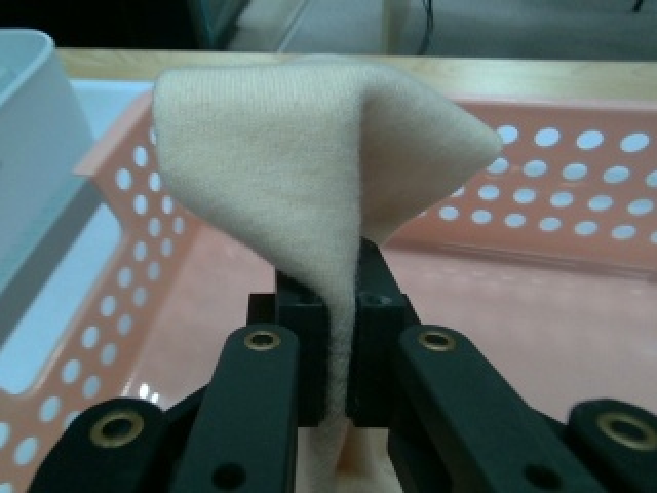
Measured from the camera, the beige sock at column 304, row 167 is 7.9 cm away.
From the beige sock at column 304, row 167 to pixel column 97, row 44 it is 150.2 cm.
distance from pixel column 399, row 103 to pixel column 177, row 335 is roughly 16.8 cm
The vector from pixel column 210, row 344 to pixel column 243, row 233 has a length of 14.2 cm.
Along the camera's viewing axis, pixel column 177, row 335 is 21.2 cm out.
